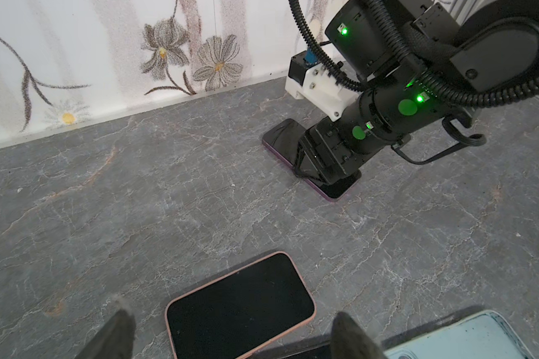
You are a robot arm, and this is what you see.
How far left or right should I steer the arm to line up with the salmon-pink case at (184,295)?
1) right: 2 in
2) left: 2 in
2
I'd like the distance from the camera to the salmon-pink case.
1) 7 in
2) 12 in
2
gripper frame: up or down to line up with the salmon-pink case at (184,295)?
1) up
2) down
2
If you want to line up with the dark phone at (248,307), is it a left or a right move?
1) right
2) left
1
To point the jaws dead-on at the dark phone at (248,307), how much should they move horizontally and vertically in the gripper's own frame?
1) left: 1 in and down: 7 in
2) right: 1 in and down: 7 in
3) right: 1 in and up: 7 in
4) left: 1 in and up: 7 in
2
